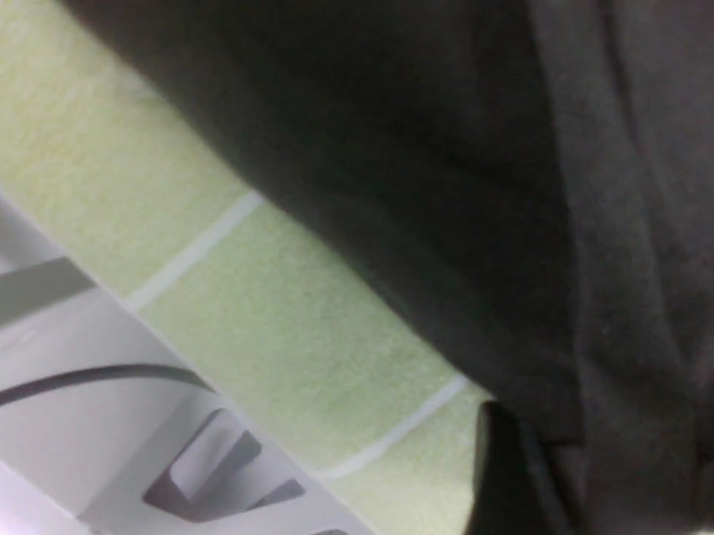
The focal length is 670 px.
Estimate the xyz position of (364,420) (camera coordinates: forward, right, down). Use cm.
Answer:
(11.7, 0.1, 2.7)

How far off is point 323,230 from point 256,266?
0.040 ft

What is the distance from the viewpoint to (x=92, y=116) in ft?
0.32

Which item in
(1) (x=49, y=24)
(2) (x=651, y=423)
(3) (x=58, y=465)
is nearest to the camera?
(1) (x=49, y=24)

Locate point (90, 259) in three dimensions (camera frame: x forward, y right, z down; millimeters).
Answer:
(108, -42, -1)

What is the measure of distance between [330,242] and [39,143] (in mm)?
44

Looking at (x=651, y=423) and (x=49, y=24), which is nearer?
(x=49, y=24)

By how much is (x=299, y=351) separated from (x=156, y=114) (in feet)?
0.14

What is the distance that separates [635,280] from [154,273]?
0.264 ft

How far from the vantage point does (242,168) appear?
0.10m

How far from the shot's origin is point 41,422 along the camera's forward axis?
0.907 ft

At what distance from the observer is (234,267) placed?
0.349ft

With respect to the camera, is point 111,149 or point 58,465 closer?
point 111,149

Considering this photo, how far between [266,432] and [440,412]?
31mm

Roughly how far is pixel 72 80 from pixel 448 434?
8.1cm

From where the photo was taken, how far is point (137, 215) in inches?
4.17

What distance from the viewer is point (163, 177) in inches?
3.98

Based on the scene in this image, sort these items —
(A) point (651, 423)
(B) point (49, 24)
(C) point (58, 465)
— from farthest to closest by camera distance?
(C) point (58, 465) > (A) point (651, 423) > (B) point (49, 24)

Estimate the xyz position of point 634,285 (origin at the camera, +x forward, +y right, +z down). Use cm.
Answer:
(11.5, 4.8, 0.3)

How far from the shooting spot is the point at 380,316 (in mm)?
108

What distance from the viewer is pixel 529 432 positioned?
0.10 m

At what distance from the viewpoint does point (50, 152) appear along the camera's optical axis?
10.1cm
